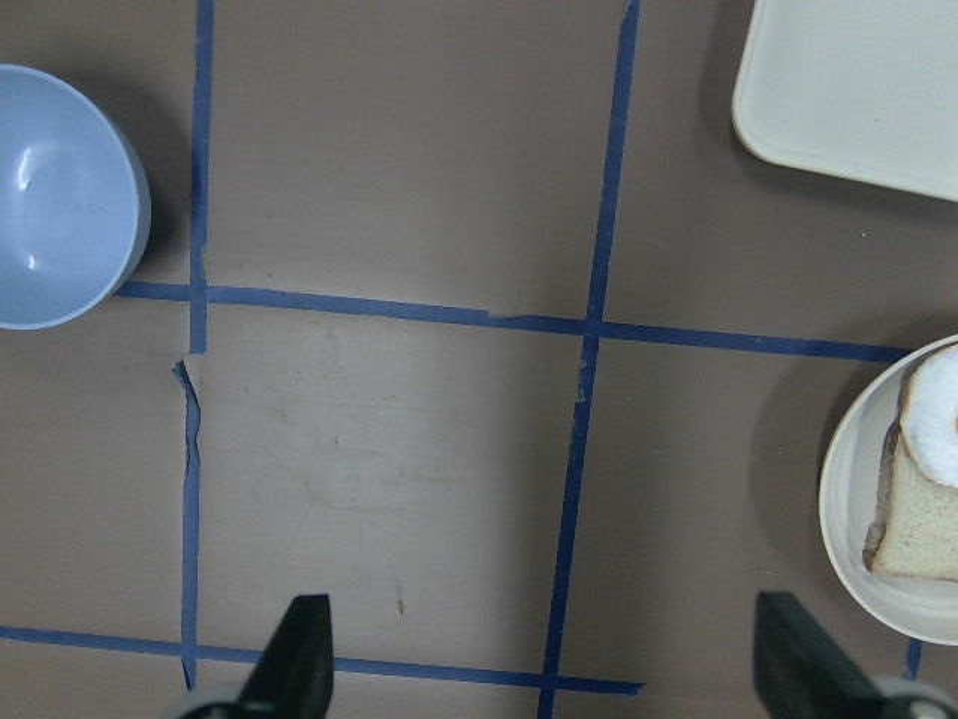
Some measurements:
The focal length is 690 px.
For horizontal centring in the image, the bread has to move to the left.
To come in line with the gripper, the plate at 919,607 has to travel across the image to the left.
